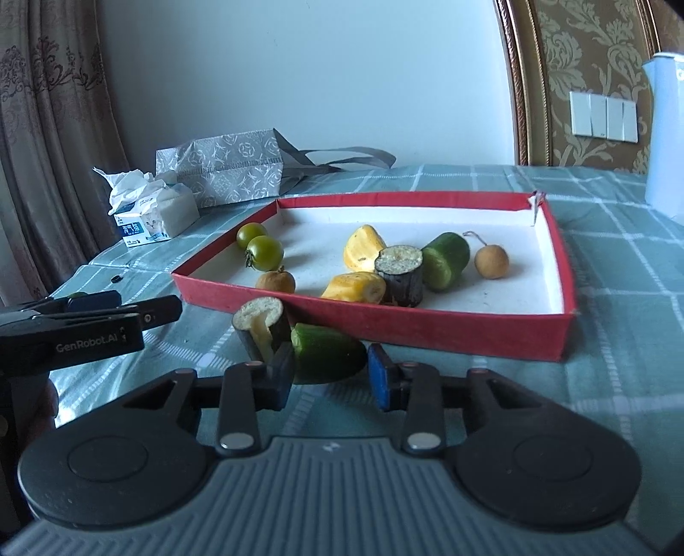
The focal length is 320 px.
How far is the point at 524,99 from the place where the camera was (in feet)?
1.480

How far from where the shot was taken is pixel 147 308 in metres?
0.175

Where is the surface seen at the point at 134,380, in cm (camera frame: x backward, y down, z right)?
(-20.1, 8.2, -15.1)

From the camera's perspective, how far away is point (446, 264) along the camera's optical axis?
8.32 inches

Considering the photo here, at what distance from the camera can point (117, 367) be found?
217 mm

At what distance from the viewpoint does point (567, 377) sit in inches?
5.24

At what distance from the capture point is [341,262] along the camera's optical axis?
0.288 m

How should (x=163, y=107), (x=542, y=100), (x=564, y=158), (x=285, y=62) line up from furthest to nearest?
1. (x=163, y=107)
2. (x=285, y=62)
3. (x=564, y=158)
4. (x=542, y=100)

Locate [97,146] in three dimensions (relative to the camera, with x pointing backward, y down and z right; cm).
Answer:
(-84.0, -45.3, -83.2)

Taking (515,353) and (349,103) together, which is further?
(349,103)

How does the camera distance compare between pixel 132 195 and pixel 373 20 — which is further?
pixel 373 20

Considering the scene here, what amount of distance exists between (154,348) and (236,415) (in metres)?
0.211

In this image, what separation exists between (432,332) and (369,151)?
0.453 meters

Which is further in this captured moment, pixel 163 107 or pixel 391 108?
pixel 163 107

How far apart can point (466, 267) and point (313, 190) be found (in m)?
0.337

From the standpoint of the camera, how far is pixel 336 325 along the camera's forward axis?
0.641 ft

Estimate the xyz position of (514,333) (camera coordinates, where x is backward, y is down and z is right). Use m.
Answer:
(-0.145, 0.031, 0.096)

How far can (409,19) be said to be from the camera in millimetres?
509

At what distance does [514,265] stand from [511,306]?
53 mm

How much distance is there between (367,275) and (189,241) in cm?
33.4

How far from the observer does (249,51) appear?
2.189 feet

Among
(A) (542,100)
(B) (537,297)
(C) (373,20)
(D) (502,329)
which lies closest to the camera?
(D) (502,329)

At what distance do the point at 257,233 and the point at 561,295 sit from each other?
28.3 cm
